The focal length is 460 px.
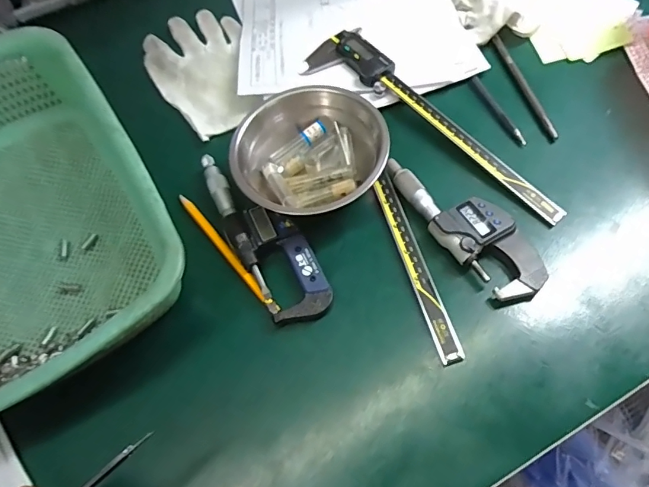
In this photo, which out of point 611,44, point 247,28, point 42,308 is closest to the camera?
point 42,308

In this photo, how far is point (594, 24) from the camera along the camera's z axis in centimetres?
45.4

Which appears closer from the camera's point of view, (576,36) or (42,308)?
(42,308)

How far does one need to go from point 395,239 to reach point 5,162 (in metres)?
0.35

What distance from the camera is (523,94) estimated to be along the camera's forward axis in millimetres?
434

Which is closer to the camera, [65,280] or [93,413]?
[93,413]

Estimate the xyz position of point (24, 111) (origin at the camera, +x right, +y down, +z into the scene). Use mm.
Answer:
(-268, -117, 443)

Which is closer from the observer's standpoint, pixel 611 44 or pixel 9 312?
pixel 9 312

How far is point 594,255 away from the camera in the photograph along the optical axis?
1.169 feet

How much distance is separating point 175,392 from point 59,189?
222 millimetres

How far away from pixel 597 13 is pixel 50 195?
21.80 inches

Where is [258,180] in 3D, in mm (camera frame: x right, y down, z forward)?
(-57, -55, 415)

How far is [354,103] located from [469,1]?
0.22 metres

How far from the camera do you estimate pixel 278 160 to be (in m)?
0.43

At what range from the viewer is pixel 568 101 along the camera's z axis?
427 mm

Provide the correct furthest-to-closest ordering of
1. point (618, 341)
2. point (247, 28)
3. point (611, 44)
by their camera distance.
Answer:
point (247, 28), point (611, 44), point (618, 341)

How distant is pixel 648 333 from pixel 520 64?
0.28m

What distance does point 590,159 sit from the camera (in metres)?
0.40

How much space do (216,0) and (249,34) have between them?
94 millimetres

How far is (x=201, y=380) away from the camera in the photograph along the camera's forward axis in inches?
13.87

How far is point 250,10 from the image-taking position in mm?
527

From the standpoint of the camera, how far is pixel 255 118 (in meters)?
0.40

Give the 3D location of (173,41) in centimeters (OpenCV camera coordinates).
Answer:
(-16.3, -21.8, 52.8)
